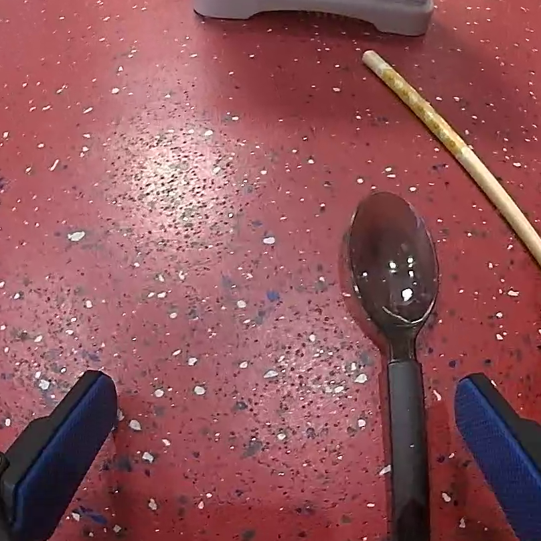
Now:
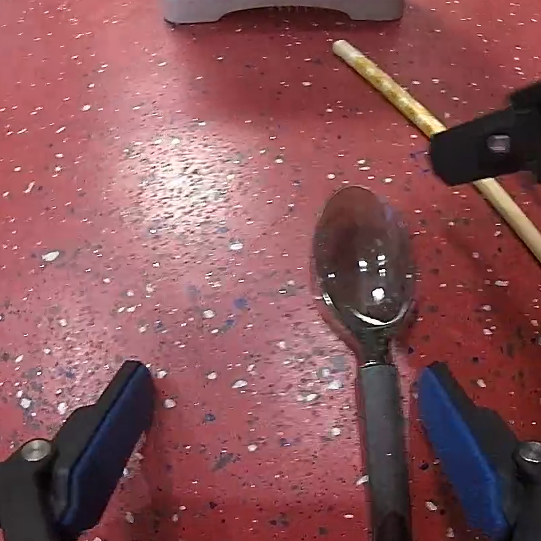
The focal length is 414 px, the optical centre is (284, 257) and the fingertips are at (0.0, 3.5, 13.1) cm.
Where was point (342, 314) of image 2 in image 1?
[371, 312]
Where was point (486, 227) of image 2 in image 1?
[500, 240]
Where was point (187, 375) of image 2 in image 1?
[218, 363]
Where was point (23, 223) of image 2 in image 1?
[46, 201]
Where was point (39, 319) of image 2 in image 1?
[61, 299]
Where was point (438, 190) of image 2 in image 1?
[458, 202]
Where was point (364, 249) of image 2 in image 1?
[392, 252]
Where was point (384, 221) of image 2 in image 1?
[415, 226]
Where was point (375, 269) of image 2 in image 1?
[404, 271]
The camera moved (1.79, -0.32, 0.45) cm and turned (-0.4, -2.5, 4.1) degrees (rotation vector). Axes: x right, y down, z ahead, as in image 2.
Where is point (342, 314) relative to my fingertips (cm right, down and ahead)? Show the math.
In image 1: (371, 312)
Lens distortion: small
Without the rotation = (371, 312) rotated by (0.4, 2.5, -4.1) degrees = (394, 303)
Parallax in x = 394 - 342 = 52 px
Pixels from centre = 394 - 284 = 110 px
Depth = (focal length * move right - pixels from centre * move ahead) / parallax = (414 * 1.79 - 110 * 0.45) / 52 = (741.06 - 49.5) / 52 = 691.56 / 52 = 13.3 cm
Right of the camera = (x - centre x) * depth / focal length = (342 - 284) * 13.3 / 414 = 1.9 cm
Down from the camera = (y - centre y) * depth / focal length = (314 - 257) * 13.3 / 414 = 1.8 cm
From the fingertips = (right, down, depth) - fingertips = (1.9, 1.8, 13.3) - (0.0, 3.5, 13.1) = (1.9, -1.7, 0.2) cm
Would the fingertips close on that exact spot? maybe
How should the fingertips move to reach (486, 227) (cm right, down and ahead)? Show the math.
In image 1: (500, 240)
Lens distortion: too large to triangulate
Depth: about 15.2 cm
Right of the camera: about 8.1 cm
Down from the camera: about -1.2 cm
From the fingertips = (right, down, depth) - fingertips = (8.1, -1.2, 15.2) - (0.0, 3.5, 13.1) = (8.1, -4.7, 2.1) cm
Would the fingertips close on that exact spot? no
